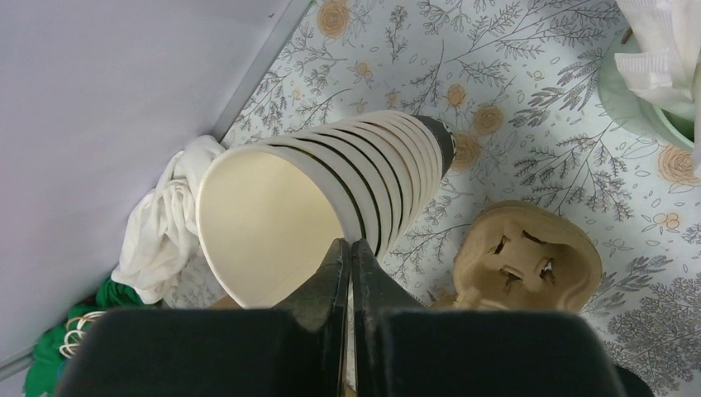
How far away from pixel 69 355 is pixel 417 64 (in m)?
0.795

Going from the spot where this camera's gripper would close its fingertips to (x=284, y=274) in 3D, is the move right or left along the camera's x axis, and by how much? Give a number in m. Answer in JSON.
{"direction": "left", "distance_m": 0.036}

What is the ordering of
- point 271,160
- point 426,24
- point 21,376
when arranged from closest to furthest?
point 271,160
point 426,24
point 21,376

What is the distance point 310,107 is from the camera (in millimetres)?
434

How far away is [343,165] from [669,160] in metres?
0.299

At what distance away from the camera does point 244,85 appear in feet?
1.556

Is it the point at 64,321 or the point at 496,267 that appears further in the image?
the point at 64,321

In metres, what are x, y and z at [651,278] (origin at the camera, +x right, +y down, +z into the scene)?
(0.267, 0.068, 0.317)

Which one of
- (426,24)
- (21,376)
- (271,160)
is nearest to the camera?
(271,160)

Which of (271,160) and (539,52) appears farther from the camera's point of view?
(539,52)

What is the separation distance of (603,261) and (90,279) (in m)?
0.803

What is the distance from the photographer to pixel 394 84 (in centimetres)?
38.0

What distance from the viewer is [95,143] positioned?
15.59 inches

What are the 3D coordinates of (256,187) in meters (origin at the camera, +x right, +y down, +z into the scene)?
(-0.052, -0.008, 0.191)

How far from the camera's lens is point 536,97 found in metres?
0.324

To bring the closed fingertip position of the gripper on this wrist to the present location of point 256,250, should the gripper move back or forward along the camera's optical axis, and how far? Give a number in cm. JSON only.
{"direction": "forward", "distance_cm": 4.4}

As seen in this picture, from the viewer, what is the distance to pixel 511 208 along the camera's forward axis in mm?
296

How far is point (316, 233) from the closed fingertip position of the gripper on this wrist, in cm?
6.4

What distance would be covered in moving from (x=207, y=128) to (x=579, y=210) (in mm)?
477

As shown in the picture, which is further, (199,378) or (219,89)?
(219,89)

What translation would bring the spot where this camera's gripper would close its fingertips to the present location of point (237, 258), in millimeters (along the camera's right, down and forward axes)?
(-60, 11, 38)

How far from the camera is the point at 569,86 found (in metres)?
0.310

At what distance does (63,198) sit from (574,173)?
22.28 inches

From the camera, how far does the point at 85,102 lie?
0.344 metres

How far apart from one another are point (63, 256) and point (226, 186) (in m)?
0.525

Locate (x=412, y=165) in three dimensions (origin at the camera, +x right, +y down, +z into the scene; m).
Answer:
(0.035, -0.023, 0.215)

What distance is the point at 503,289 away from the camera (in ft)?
1.101
